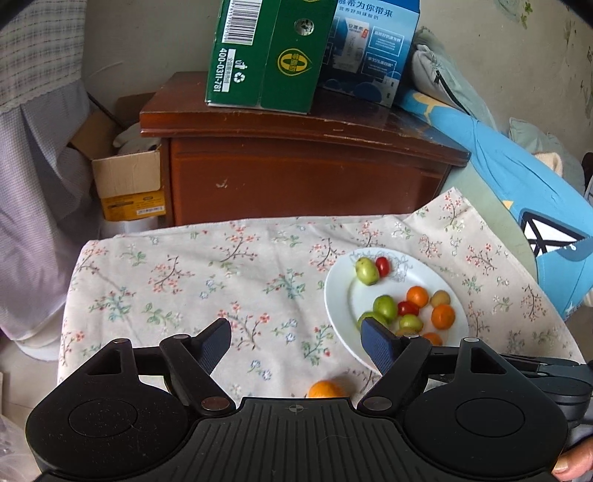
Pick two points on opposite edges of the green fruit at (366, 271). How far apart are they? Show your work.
Physical span ≈ 3.5 cm
Edges: (359, 259), (373, 283)
Span in pixels = sqrt((373 - 359)^2 + (283 - 259)^2) = 28 px
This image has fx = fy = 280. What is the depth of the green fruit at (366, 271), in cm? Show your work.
Distance = focal length * physical span / span in pixels = 280 * 3.5 / 28 = 35.0 cm
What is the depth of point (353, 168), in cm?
36.2
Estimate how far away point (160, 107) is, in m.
0.237
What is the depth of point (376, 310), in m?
0.294
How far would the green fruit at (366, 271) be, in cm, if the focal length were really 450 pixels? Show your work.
Distance = focal length * physical span / span in pixels = 450 * 3.5 / 28 = 56.2 cm
